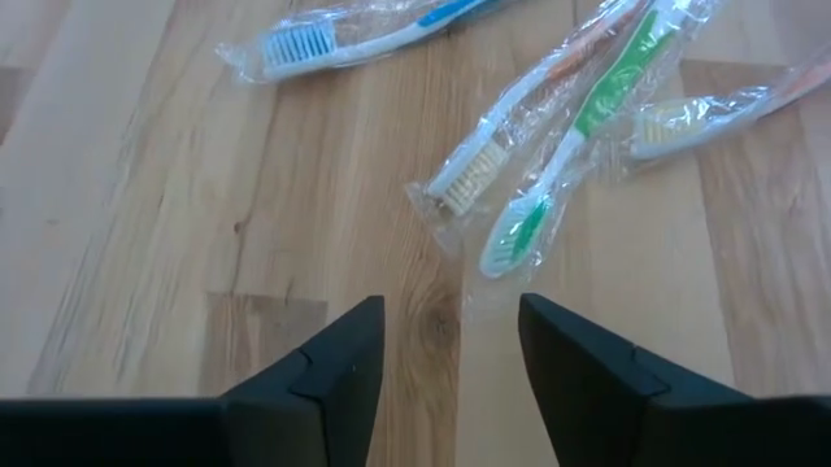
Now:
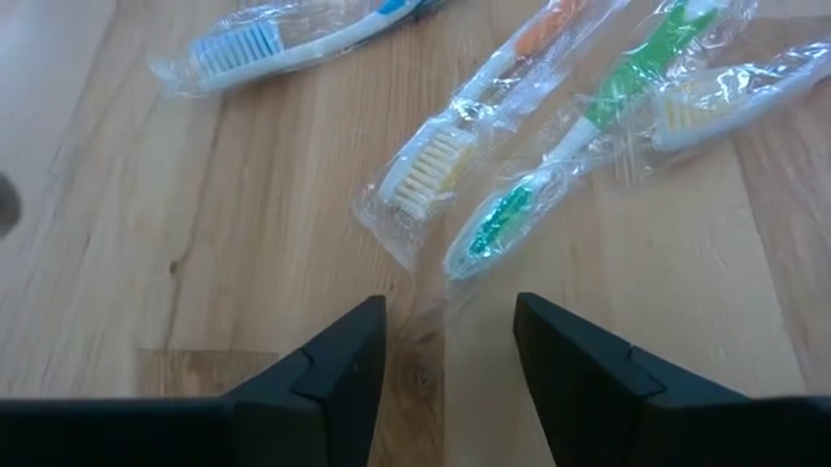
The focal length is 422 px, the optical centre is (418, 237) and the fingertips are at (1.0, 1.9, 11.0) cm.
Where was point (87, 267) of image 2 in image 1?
[161, 222]
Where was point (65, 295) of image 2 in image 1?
[143, 243]
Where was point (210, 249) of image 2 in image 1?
[269, 214]
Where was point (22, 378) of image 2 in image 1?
[110, 308]
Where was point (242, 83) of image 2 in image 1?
[300, 74]
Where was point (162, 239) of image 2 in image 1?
[227, 203]
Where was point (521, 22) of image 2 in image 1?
[545, 53]
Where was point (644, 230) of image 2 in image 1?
[620, 221]
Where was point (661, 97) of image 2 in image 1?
[639, 117]
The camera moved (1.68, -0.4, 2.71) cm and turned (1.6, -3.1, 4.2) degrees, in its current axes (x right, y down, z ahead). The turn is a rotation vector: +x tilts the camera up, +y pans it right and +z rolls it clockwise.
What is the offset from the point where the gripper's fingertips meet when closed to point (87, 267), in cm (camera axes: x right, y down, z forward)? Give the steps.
Match in image 1: (161, 222)
Lens distortion: small
With the camera's turn undone = (161, 222) rotated by (-1.6, 3.1, -4.2) degrees = (191, 252)
Parallax in x = 191 − 87 = 104 px
Pixels from centre = 191 − 418 = -227 px
Depth = (focal length × move right − pixels from centre × move ahead) ÷ parallax = (422 × 1.68 − (-227) × 2.71) ÷ 104 = (708.96 − (-615.17)) ÷ 104 = 1324.13 ÷ 104 = 12.7 cm
Right of the camera = (x − centre x) × depth ÷ focal length = (87 − 418) × 12.7 ÷ 422 = -10.0 cm
Down from the camera = (y − centre y) × depth ÷ focal length = (267 − 237) × 12.7 ÷ 422 = 0.9 cm
From the fingertips = (right, down, depth) − fingertips = (-10.0, 0.9, 12.7) − (1.0, 1.9, 11.0) = (-11.0, -1.0, 1.7) cm
Between the fingers? no
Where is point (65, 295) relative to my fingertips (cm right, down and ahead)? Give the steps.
Match in image 1: (143, 243)
Lens distortion: small
With the camera's turn undone = (143, 243) rotated by (-1.6, 3.1, -4.2) degrees = (176, 273)
Parallax in x = 176 − 65 = 111 px
Pixels from centre = 176 − 418 = -242 px
Depth = (focal length × move right − pixels from centre × move ahead) ÷ parallax = (422 × 1.68 − (-242) × 2.71) ÷ 111 = (708.96 − (-655.82)) ÷ 111 = 1364.78 ÷ 111 = 12.3 cm
Right of the camera = (x − centre x) × depth ÷ focal length = (65 − 418) × 12.3 ÷ 422 = -10.3 cm
Down from the camera = (y − centre y) × depth ÷ focal length = (295 − 237) × 12.3 ÷ 422 = 1.7 cm
From the fingertips = (right, down, depth) − fingertips = (-10.3, 1.7, 12.3) − (1.0, 1.9, 11.0) = (-11.3, -0.2, 1.3) cm
Between the fingers? no
